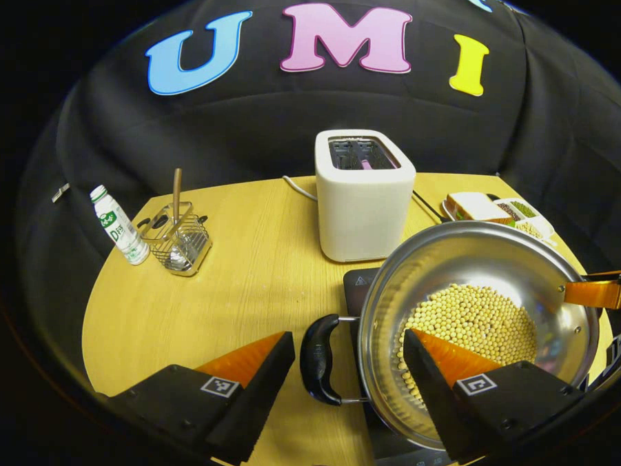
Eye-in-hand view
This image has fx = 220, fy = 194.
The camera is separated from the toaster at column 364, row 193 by 24.0 cm.
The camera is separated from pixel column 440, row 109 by 49.7 cm.
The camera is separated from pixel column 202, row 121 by 51.2 cm.
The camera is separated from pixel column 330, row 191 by 24.7 cm.
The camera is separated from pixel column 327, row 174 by 24.1 cm.
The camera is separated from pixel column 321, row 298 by 30.1 cm.
